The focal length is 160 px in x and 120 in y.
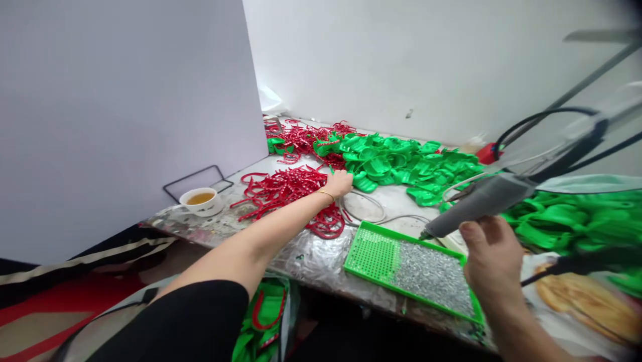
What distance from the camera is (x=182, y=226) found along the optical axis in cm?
40.5

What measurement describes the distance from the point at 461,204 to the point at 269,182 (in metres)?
0.49

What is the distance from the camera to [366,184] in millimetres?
569

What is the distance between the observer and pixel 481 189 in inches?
7.64

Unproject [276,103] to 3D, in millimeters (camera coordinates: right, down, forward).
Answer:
(-317, -723, 1116)

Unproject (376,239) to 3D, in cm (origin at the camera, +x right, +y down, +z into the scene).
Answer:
(14.2, 19.9, 40.2)

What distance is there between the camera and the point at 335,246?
0.39m

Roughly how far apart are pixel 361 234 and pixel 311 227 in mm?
131

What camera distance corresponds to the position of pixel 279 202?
18.02 inches

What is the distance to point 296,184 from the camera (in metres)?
0.50

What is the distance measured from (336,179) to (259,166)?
0.37 metres

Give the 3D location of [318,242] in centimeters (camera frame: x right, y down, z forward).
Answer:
(-0.7, 20.2, 39.0)

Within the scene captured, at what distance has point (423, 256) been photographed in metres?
0.36

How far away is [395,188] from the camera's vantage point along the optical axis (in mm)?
609

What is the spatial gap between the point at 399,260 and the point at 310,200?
273 millimetres

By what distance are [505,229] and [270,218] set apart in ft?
1.07

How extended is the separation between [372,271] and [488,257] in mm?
225

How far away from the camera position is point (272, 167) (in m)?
0.65
